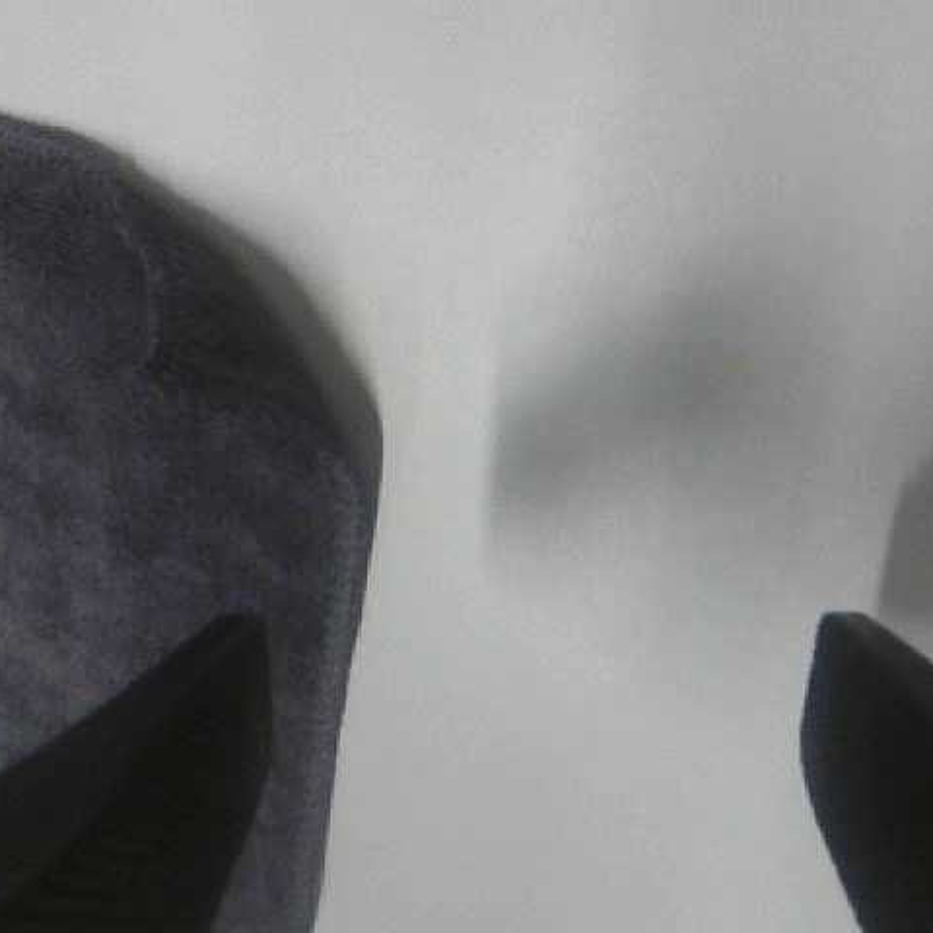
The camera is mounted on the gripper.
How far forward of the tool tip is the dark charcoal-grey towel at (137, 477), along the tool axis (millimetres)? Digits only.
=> 73
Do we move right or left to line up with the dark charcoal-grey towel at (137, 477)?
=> left
